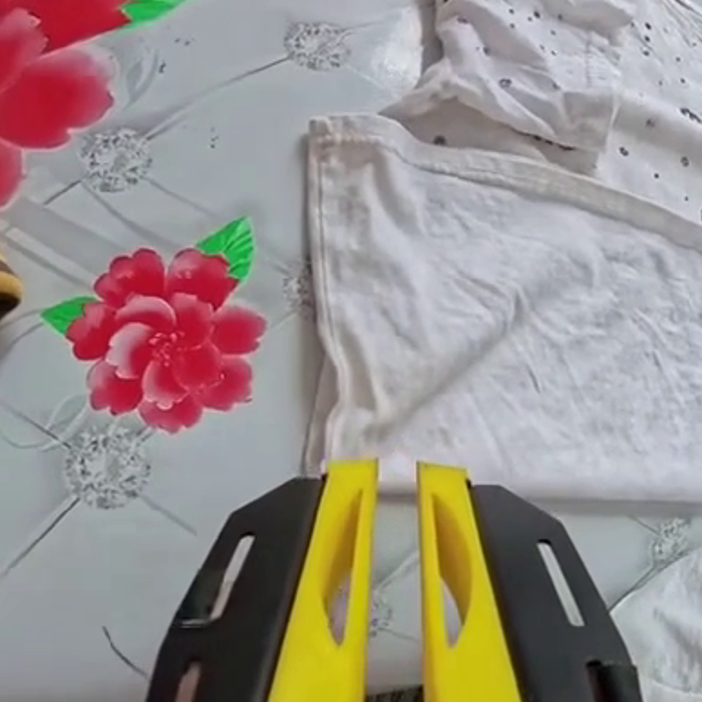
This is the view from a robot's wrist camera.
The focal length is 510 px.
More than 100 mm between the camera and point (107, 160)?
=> yes
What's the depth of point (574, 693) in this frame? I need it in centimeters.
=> 6 cm
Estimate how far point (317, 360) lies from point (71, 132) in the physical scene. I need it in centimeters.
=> 15 cm
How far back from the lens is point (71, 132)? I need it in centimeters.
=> 20 cm
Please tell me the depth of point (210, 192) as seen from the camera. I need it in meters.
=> 0.21 m
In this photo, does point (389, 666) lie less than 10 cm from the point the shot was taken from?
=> no
